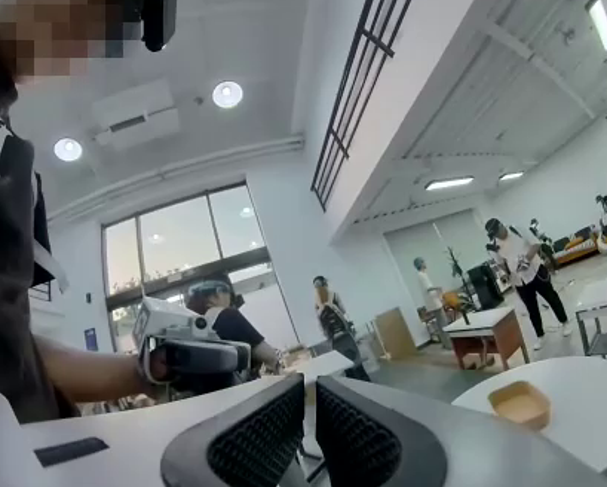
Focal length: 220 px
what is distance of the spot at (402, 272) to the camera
4.5 metres
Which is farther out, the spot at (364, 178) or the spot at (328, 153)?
The spot at (328, 153)
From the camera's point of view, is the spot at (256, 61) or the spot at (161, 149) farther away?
The spot at (161, 149)
